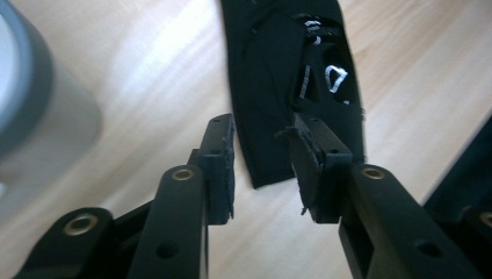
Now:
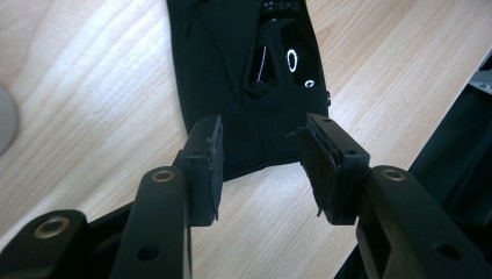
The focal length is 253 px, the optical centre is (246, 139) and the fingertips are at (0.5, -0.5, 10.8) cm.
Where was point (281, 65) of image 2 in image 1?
[322, 83]
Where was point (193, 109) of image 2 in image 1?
[245, 120]
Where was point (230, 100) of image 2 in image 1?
[277, 113]
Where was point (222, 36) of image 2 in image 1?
[271, 57]
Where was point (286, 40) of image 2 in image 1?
[327, 61]
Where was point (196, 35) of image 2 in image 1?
[250, 56]
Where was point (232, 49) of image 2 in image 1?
[280, 68]
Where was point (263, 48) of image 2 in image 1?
[306, 67]
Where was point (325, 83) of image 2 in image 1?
[361, 100]
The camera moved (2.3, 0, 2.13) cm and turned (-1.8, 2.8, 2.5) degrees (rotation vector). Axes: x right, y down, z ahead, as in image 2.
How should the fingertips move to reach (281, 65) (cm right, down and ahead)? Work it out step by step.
Match in image 1: (322, 83)
Lens distortion: small
With the camera's turn undone = (322, 83) rotated by (1.8, -2.8, -2.5) degrees = (307, 72)
Disparity in x = 307 - 281 = 26 px
Pixels from centre = 307 - 246 = 61 px
Depth = (focal length · move right - pixels from centre · move ahead) / disparity = (253 · 2.3 - 61 · 2.13) / 26 = (581.9 - 129.93) / 26 = 451.97 / 26 = 17.4 cm
Right of the camera = (x - centre x) · depth / focal length = (281 - 246) · 17.4 / 253 = 2.4 cm
Down from the camera = (y - centre y) · depth / focal length = (65 - 139) · 17.4 / 253 = -5.1 cm
From the fingertips = (right, down, depth) - fingertips = (2.4, -5.1, 17.4) - (0.5, -0.5, 10.8) = (1.9, -4.6, 6.6) cm
Between the fingers? no
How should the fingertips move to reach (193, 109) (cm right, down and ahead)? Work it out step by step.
Match in image 1: (245, 120)
Lens distortion: small
With the camera's turn undone = (245, 120) rotated by (1.8, -2.8, -2.5) degrees = (232, 112)
Disparity in x = 232 - 193 = 39 px
Pixels from centre = 232 - 246 = -14 px
Depth = (focal length · move right - pixels from centre · move ahead) / disparity = (253 · 2.3 - (-14) · 2.13) / 39 = (581.9 - (-29.82)) / 39 = 611.72 / 39 = 15.7 cm
Right of the camera = (x - centre x) · depth / focal length = (193 - 246) · 15.7 / 253 = -3.3 cm
Down from the camera = (y - centre y) · depth / focal length = (109 - 139) · 15.7 / 253 = -1.9 cm
From the fingertips = (right, down, depth) - fingertips = (-3.3, -1.9, 15.7) - (0.5, -0.5, 10.8) = (-3.8, -1.4, 4.9) cm
Between the fingers? no
